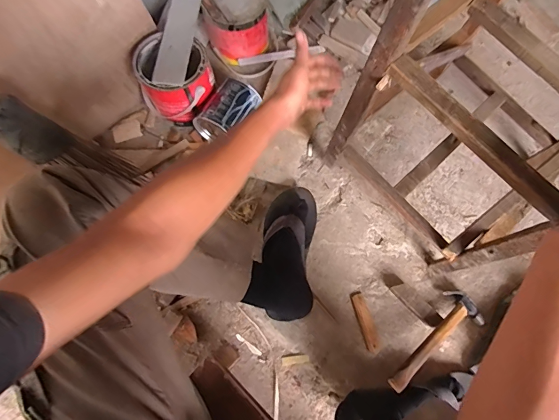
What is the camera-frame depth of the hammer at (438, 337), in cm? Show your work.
Edges: (388, 383), (478, 309)
Actual span across the view ≈ 22.7 cm
Apparent span = √((478 - 388)² + (383 - 309)²) = 117 px
Focal length ≈ 370 px
Distance from the camera = focal length · actual span / apparent span = 370 · 22.7 / 117 = 71.8 cm
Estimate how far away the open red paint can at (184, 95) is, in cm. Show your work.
Edges: (161, 32), (161, 116)
Actual span across the view ≈ 19.0 cm
Apparent span = 116 - 32 = 84 px
Distance from the camera = focal length · actual span / apparent span = 370 · 19.0 / 84 = 83.7 cm
